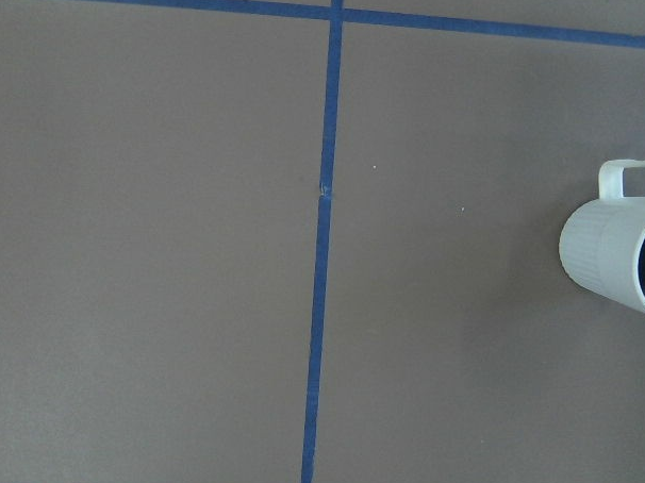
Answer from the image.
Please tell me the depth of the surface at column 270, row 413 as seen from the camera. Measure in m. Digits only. 0.403
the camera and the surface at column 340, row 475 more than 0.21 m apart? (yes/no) yes
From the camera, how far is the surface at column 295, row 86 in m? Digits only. 0.376
